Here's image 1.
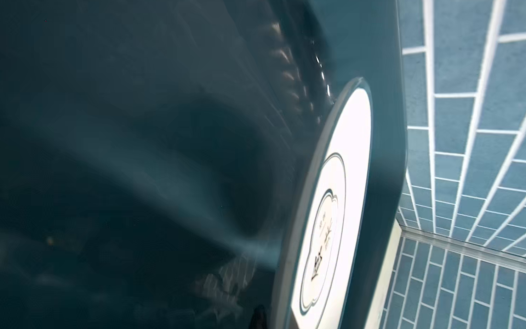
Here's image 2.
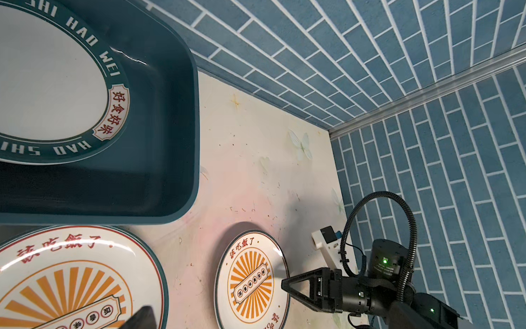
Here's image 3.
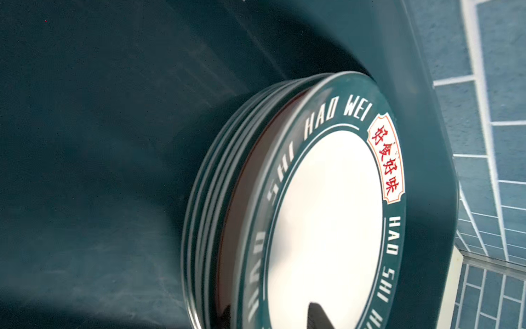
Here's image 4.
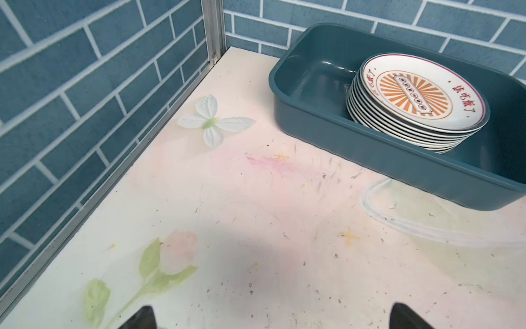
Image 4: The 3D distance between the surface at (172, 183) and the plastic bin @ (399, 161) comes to 285 mm.
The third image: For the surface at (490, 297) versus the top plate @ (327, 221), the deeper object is the surface at (490, 297).
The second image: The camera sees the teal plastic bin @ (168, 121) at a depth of 356 mm.
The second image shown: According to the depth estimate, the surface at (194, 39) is 425 mm from the camera.
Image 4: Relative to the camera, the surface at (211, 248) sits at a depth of 258 mm.
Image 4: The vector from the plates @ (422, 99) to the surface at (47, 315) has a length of 500 mm.
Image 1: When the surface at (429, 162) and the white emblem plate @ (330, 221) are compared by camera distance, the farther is the surface at (429, 162).
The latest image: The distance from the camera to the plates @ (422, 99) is 347 mm.
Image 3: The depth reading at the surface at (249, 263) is 82 mm.
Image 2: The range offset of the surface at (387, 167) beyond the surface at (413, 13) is 357 mm.
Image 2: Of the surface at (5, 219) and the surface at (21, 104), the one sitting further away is the surface at (21, 104).
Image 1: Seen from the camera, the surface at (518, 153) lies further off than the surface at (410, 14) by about 87 mm.
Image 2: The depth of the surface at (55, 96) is 255 mm.
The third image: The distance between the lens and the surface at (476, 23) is 144 mm.
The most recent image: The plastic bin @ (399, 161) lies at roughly 285 mm from the camera.
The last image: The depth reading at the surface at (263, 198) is 299 mm.
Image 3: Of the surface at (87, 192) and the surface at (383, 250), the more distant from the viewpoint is the surface at (383, 250).
